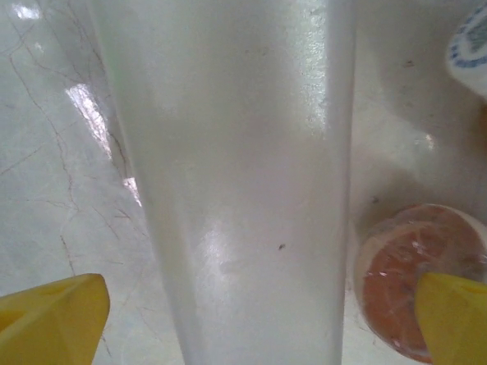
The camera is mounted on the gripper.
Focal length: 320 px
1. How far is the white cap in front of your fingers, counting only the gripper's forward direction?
Around 3cm.
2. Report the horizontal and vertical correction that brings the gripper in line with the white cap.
Right 7cm / up 6cm.
